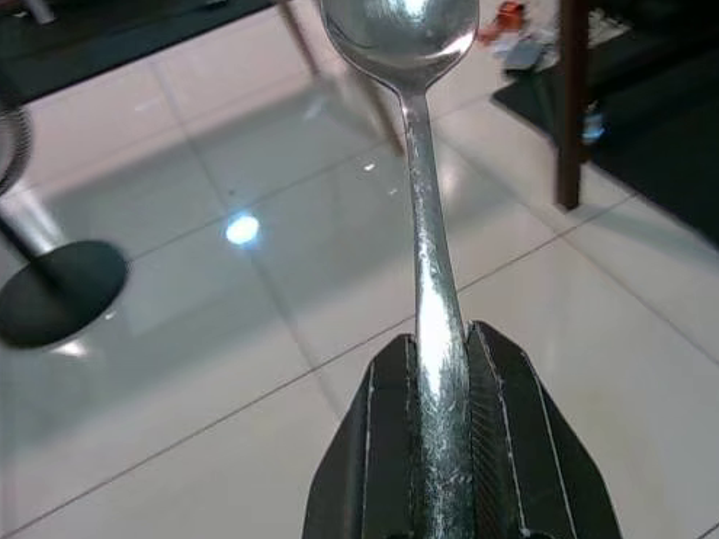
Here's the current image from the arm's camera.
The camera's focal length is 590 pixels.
Q: what is distance of point (568, 507) to the camera
A: 66 mm
Q: depth of the silver spoon at (414, 98)
A: 136 mm
Q: The silver spoon at (414, 98) and point (243, 366): distance?
A: 961 mm
Q: What's the depth of point (465, 403) in this frame?
A: 87 mm
Q: Measure how far point (257, 417) and point (182, 381) are from each other.
A: 177 mm
Q: distance camera point (257, 417)
A: 968 mm
Q: What is the distance between the camera and point (82, 391)?
A: 1098 mm
